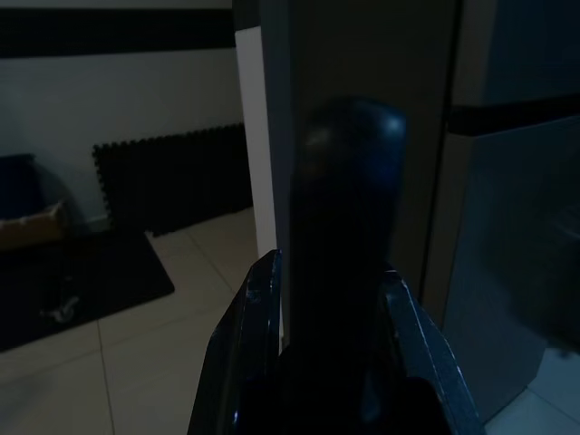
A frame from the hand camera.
**Question:** Estimate the camera's range to the spot at 392,329. Answer in inches. A rough figure will do. Number only.
**Answer:** 3

**Question:** Estimate the camera's range to the spot at 447,199. Answer in inches. A rough figure will do. Number only.
**Answer:** 21

**Question:** Estimate the camera's range to the spot at 246,47. Answer in inches. A rough figure will do. Number only.
**Answer:** 32

**Question:** Estimate the camera's range to the spot at 424,279. Answer in inches. A rough figure will do. Number only.
**Answer:** 24

**Question:** Estimate the camera's range to the spot at 446,352. Answer in inches. A rough figure will do. Number only.
**Answer:** 3

**Question:** Estimate the camera's range to the spot at 243,53. Answer in inches. A rough figure will do. Number only.
**Answer:** 33

